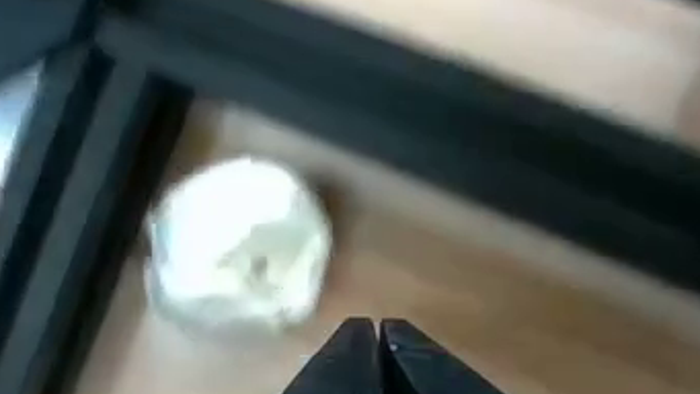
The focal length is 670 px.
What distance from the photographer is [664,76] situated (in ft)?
0.38

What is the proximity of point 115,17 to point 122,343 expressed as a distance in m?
0.07

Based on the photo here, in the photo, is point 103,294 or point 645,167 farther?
point 103,294

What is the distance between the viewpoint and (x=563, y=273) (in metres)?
0.12

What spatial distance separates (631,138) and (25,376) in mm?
111

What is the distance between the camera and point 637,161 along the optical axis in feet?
0.33

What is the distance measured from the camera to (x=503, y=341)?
0.12 meters

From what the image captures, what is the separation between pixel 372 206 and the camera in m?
0.13

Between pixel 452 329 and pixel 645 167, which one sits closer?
pixel 645 167

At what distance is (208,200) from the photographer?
0.379 ft

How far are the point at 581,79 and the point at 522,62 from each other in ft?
0.04

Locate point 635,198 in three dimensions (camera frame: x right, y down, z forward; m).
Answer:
(0.042, 0.000, 0.099)

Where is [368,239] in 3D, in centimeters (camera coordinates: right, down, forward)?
(0.3, 0.8, 12.6)

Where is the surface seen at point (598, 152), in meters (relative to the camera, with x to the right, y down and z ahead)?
(0.037, -0.006, 0.101)

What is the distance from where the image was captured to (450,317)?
4.80 inches

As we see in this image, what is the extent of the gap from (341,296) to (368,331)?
0.03m

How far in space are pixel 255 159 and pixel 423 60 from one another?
0.04 m

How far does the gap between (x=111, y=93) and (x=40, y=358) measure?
0.165 feet

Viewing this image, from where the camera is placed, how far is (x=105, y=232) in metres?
0.12

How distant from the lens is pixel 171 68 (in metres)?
0.12
